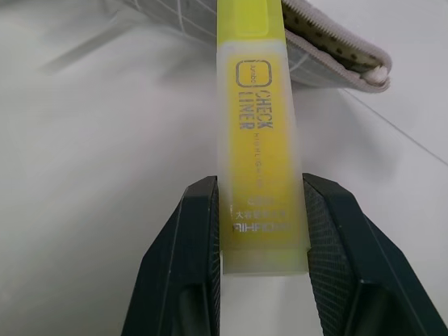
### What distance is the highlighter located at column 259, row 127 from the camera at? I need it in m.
approximately 0.095 meters

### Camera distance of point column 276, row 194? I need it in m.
approximately 0.086 meters

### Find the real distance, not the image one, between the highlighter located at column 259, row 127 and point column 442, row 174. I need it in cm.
approximately 21.7 centimeters

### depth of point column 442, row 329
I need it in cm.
approximately 5.4 centimeters

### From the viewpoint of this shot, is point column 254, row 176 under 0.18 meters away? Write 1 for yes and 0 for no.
1

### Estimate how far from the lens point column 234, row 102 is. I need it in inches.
approximately 3.9 inches

